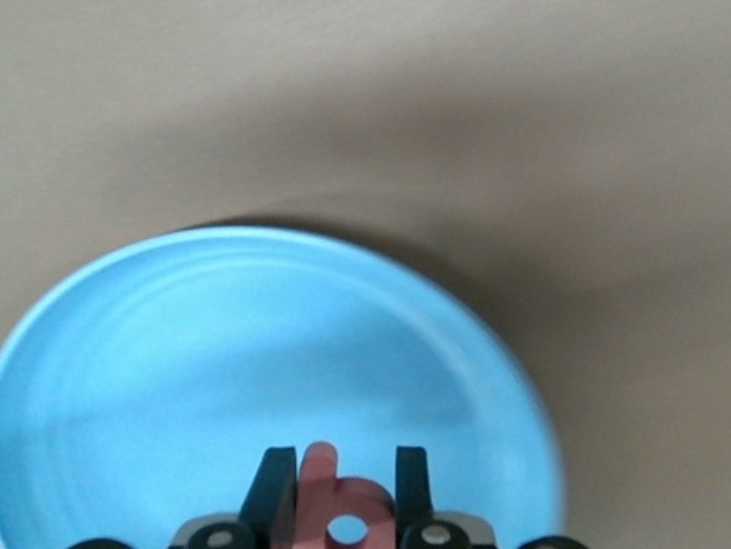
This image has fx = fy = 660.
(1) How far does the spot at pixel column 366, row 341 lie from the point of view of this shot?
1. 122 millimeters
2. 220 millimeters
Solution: 2. 220 millimeters
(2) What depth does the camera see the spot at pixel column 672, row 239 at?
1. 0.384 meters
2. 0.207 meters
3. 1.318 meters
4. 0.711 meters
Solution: 2. 0.207 meters
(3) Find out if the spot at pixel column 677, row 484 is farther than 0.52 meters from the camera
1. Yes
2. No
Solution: 2. No
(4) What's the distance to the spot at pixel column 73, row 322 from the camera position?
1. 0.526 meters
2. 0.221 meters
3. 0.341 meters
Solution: 2. 0.221 meters
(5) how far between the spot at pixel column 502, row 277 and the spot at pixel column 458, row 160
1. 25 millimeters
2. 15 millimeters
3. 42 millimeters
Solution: 3. 42 millimeters
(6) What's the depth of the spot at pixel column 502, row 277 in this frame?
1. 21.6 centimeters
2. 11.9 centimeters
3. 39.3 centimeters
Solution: 1. 21.6 centimeters
